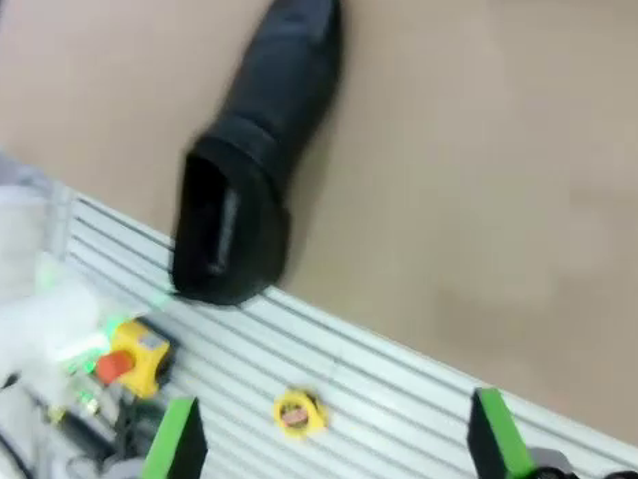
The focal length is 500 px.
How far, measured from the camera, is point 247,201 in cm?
31.7

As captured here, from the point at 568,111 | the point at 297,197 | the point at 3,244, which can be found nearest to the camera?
the point at 568,111

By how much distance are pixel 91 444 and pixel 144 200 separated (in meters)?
0.49

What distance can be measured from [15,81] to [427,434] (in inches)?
26.62

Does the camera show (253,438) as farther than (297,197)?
Yes

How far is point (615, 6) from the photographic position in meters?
0.28

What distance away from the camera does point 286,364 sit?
58.5 cm

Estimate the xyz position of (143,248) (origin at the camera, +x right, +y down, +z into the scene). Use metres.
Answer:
(-0.244, 0.011, 0.661)

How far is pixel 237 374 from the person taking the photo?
0.62 meters

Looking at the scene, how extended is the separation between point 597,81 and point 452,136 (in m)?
0.12

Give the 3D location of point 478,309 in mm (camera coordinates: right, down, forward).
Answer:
(118, 51, 352)

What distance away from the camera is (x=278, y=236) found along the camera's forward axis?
1.201 feet

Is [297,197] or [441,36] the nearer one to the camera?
[441,36]

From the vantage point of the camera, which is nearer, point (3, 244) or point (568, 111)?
point (568, 111)

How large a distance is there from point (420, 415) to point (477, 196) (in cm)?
28.8

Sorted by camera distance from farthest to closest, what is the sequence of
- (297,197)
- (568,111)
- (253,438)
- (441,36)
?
(253,438), (297,197), (441,36), (568,111)

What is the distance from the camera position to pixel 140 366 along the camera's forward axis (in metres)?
0.61

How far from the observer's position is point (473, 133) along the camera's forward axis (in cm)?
34.0

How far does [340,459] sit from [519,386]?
0.30 metres

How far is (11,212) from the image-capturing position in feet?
5.20

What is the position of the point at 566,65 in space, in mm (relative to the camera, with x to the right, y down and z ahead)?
(173, -125, 307)

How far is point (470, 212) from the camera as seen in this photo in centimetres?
34.7

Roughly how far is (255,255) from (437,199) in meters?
0.14
